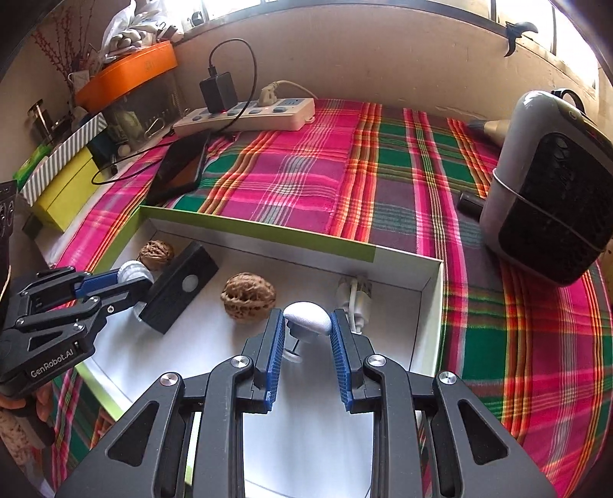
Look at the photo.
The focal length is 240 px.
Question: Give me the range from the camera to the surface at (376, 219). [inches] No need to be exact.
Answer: 7 inches

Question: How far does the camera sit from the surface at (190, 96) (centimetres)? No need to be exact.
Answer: 42 centimetres

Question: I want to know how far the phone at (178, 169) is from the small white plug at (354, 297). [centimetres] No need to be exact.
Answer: 26 centimetres

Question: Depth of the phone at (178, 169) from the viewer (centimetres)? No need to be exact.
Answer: 25 centimetres

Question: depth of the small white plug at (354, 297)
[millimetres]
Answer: 133 millimetres

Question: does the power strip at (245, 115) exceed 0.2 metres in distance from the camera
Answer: yes

